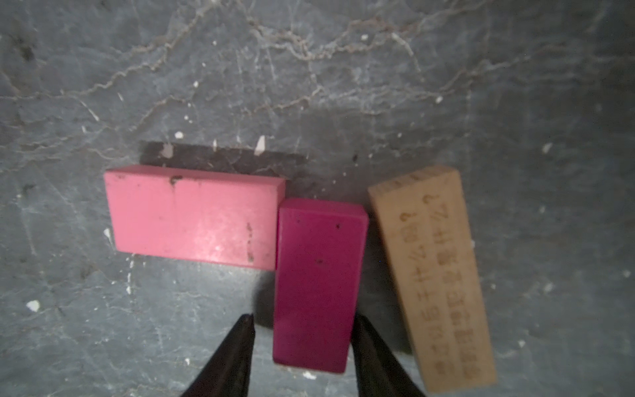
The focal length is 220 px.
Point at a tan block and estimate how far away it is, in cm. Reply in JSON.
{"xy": [436, 275], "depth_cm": 7.2}
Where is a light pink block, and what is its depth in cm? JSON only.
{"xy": [192, 216], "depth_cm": 7.5}
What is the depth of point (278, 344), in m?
0.085
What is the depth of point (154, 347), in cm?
11.1
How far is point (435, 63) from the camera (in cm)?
7.0
